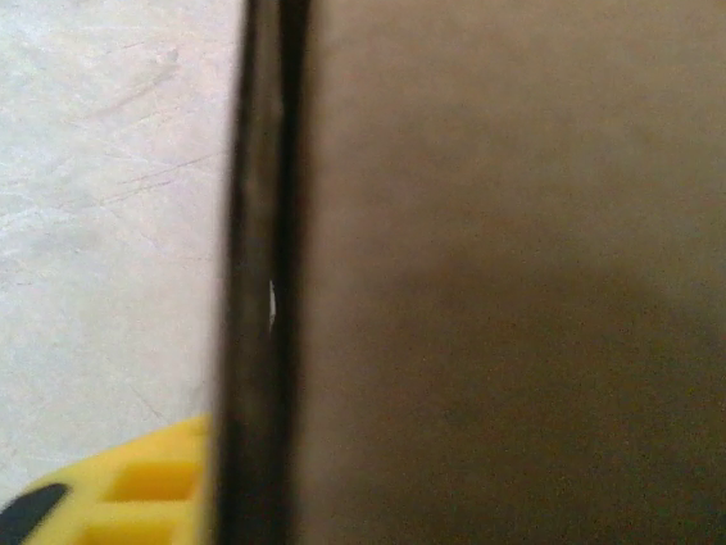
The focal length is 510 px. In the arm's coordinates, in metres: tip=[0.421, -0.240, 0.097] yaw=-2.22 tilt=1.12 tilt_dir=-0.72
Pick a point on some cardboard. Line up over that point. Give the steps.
Cardboard: at (507, 250)
Going straight down, the gripper lands at: (275, 506)
Gap right in the picture ≈ 0.012 m
Gap up in the picture ≈ 0.002 m
Picture right, in the arm's axes = (cos(yaw), sin(yaw)) = (cos(-2.22), sin(-2.22)) = (-0.605, -0.797)
Picture up, in the arm's axes = (-sin(yaw), cos(yaw)) = (0.797, -0.605)
Move = gap right × picture right + gap up × picture up = 0.012 × (-0.605, -0.797) + 0.002 × (0.797, -0.605) = (-0.006, -0.011) m
Target = tip + move = (0.421, -0.240) + (-0.006, -0.011) = (0.415, -0.251) m
Length of the move = √((-0.006)² + (-0.011)²) = 0.013 m
Lined up before moving (within 0.02 m)? 0.013 < 0.02, so yes
